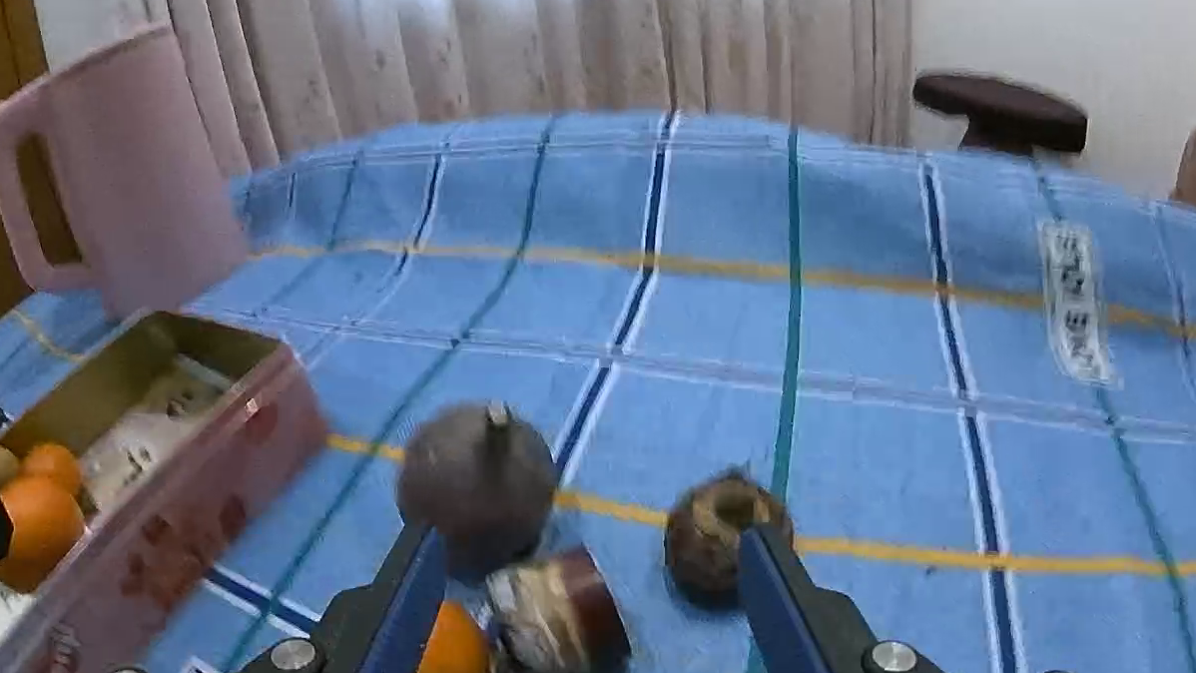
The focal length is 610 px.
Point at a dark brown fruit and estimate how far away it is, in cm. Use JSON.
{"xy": [706, 523], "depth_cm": 16.8}
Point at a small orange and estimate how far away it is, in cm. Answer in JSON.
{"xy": [456, 667], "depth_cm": 13.4}
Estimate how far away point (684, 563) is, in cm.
16.6
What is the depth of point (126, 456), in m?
0.249
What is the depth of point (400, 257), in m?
0.370
